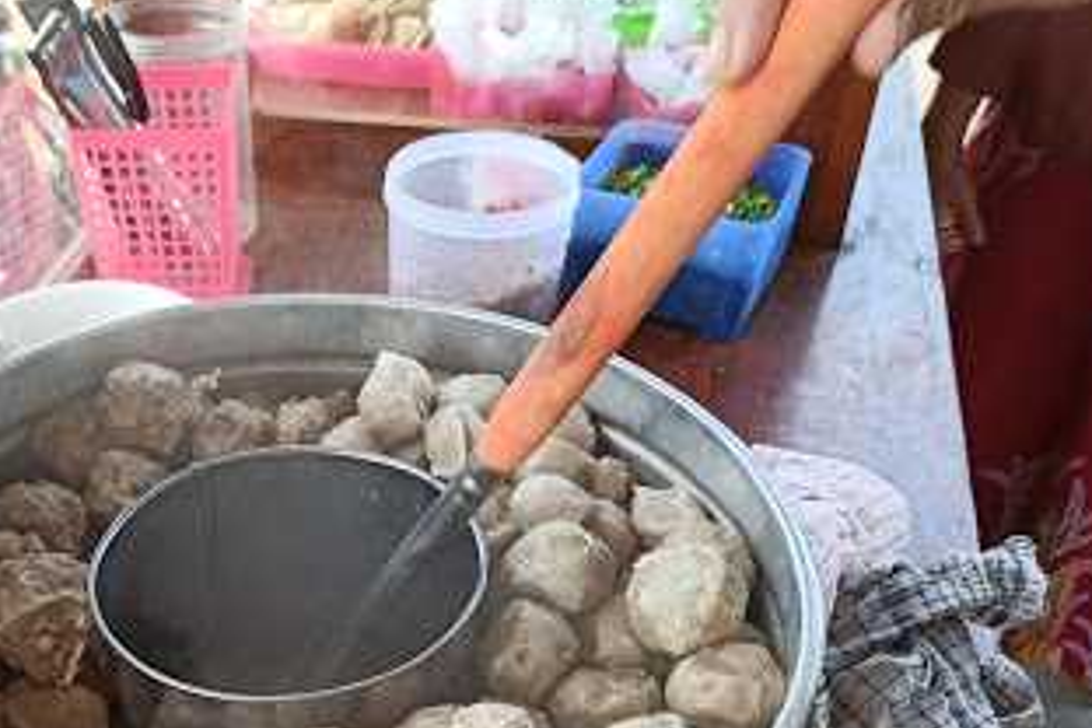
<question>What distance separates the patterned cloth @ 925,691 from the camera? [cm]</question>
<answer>That's 84.8 centimetres.</answer>
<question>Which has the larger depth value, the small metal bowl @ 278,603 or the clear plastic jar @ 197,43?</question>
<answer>I'd go with the clear plastic jar.</answer>
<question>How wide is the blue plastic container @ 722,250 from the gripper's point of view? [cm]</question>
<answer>11.3 centimetres, roughly.</answer>
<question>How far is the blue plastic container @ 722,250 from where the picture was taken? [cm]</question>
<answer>Close to 109.8 centimetres.</answer>
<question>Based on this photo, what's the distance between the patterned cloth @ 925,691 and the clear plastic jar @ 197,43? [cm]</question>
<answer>Around 57.2 centimetres.</answer>
